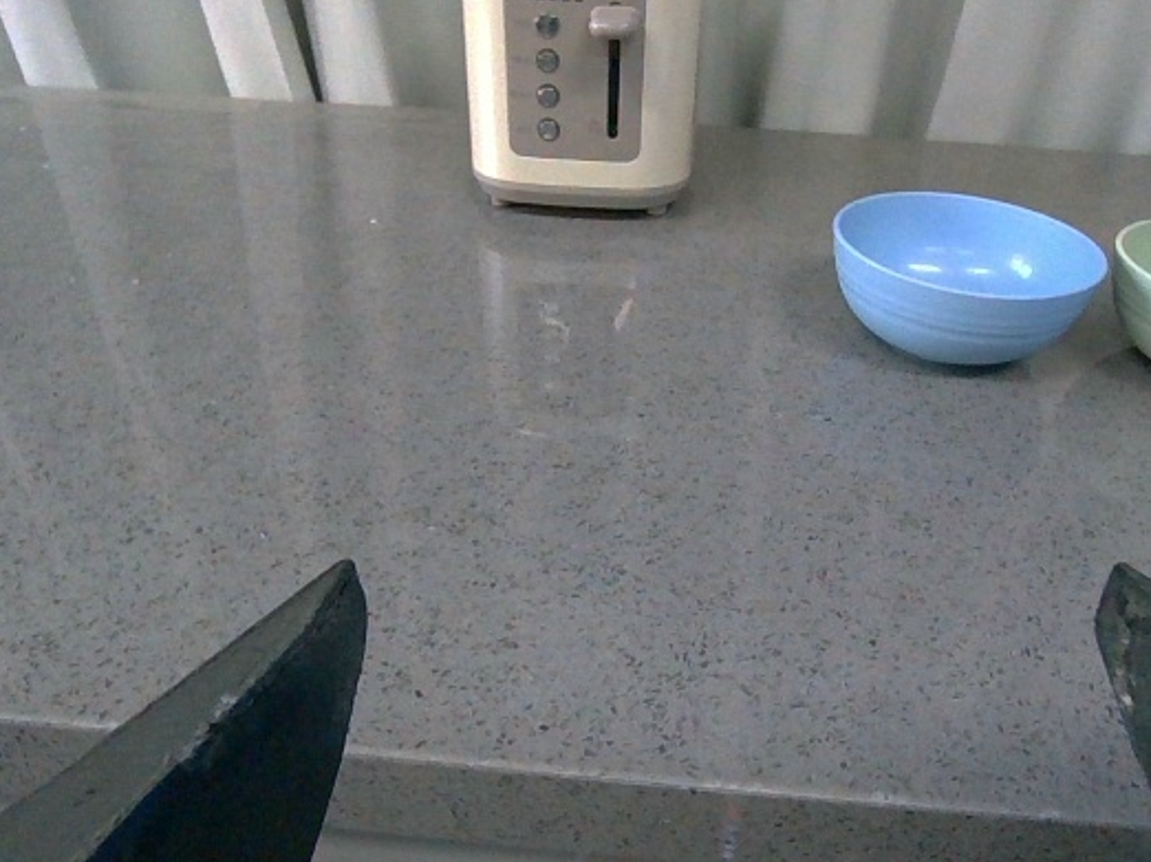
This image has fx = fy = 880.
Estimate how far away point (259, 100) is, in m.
0.840
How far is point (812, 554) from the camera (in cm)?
31.9
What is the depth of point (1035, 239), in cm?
46.6
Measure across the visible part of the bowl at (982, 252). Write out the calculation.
Actual size ≈ 12.2 cm
Edge pixels: (838, 278), (1101, 278)
Apparent size = 1101 − 838 = 263 px
